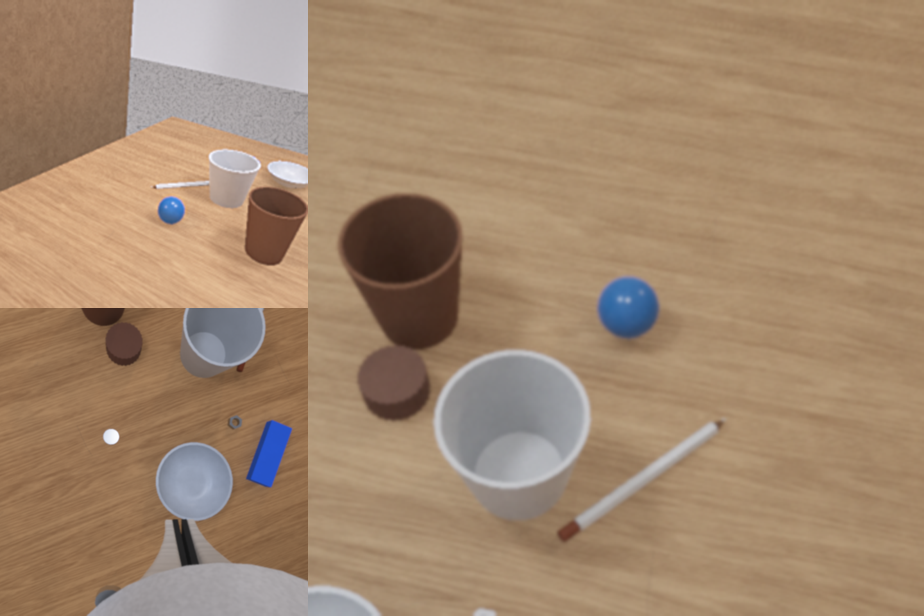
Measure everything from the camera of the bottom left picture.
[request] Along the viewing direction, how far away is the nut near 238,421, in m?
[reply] around 0.408 metres
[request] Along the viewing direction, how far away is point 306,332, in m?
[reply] around 0.430 metres
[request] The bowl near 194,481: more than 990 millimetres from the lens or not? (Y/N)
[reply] N
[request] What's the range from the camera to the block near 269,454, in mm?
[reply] around 400 millimetres
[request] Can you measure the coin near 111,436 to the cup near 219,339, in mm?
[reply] around 196 millimetres
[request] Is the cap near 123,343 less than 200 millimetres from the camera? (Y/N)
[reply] N
